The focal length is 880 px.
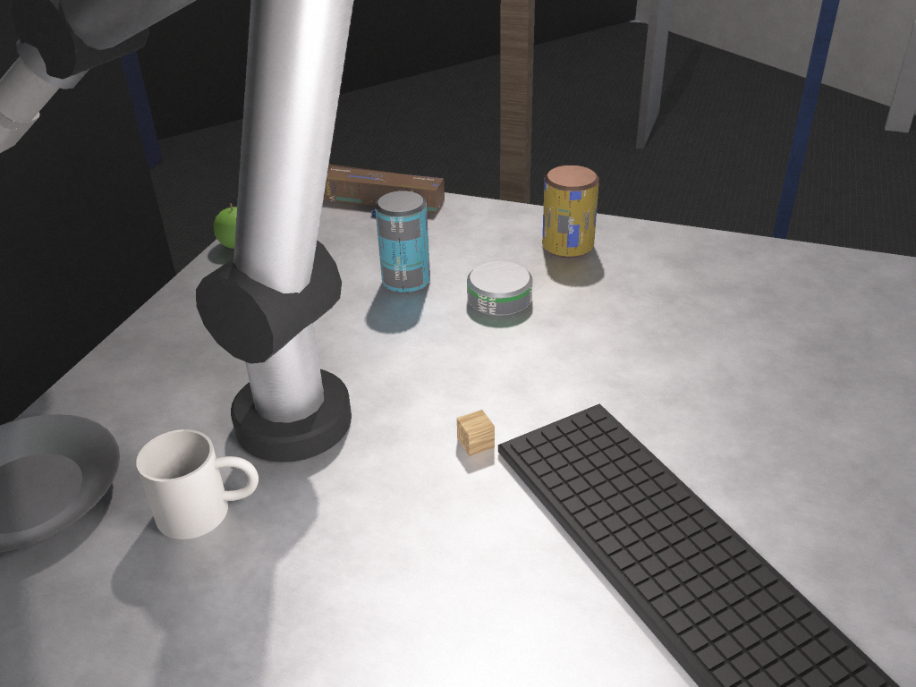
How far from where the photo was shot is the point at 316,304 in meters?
0.855

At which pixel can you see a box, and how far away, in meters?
[379,185], 1.350 meters

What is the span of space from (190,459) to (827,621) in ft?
1.970

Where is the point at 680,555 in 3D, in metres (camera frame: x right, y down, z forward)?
(0.200, 0.191, 0.790)

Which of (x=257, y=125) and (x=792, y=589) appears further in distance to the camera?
(x=792, y=589)

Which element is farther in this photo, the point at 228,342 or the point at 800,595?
the point at 228,342

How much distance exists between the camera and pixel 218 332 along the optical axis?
85.4 cm

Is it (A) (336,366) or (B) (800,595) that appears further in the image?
(A) (336,366)

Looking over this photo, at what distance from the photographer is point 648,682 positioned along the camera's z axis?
0.706 metres

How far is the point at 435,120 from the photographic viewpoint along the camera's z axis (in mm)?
4065

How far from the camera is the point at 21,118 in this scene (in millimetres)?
1032

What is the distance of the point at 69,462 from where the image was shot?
0.923m

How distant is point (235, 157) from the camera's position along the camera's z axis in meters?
3.790

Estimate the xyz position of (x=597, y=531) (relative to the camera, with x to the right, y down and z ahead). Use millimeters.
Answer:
(128, 174, 811)

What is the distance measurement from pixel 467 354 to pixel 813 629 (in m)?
0.493

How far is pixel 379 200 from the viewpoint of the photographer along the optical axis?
1.126 m

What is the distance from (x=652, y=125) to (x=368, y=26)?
146.6 cm

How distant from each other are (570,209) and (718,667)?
658 mm
